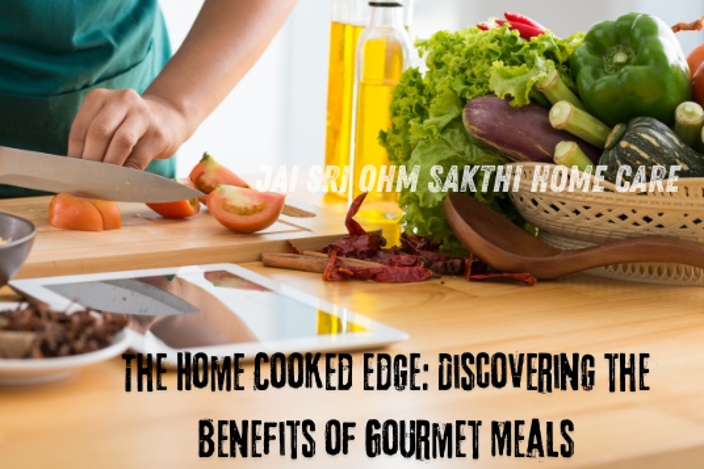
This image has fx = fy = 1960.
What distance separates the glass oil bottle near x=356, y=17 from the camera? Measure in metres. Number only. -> 1.81
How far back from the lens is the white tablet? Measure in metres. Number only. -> 1.39
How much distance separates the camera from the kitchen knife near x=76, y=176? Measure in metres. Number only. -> 1.58
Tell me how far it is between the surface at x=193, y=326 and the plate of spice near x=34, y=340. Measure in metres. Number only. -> 0.15
